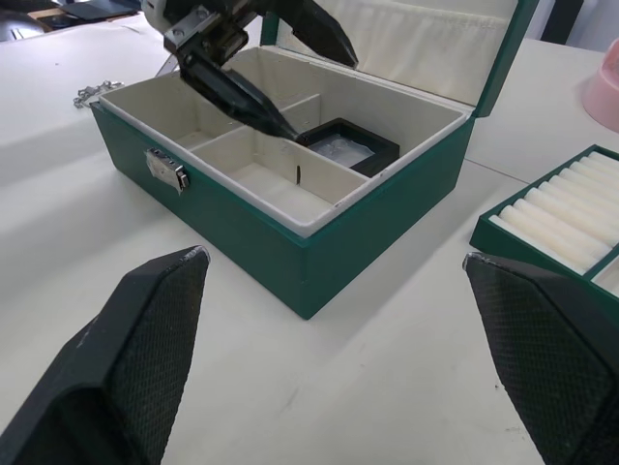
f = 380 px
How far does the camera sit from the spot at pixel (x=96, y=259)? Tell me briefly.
Estimated at 0.240 metres.
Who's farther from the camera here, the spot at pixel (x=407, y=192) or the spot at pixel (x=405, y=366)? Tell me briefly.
I'd go with the spot at pixel (x=407, y=192).
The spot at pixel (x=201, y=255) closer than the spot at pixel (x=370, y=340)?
Yes
